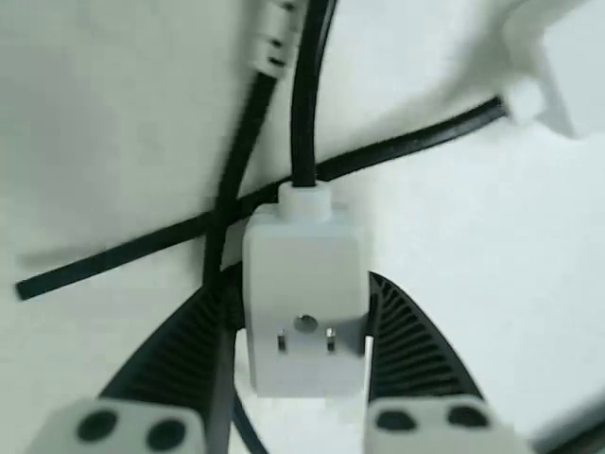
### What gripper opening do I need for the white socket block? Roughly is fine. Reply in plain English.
My estimate is 1 in.

